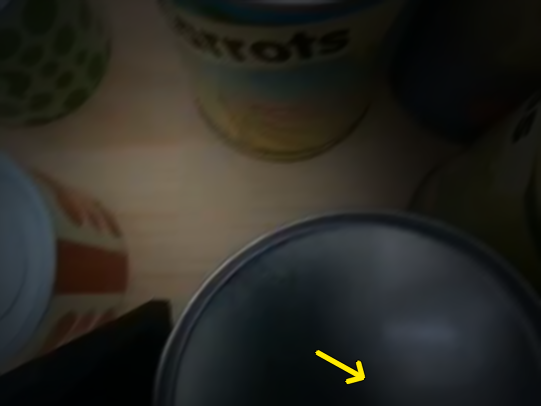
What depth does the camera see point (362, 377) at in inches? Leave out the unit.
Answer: 3.1
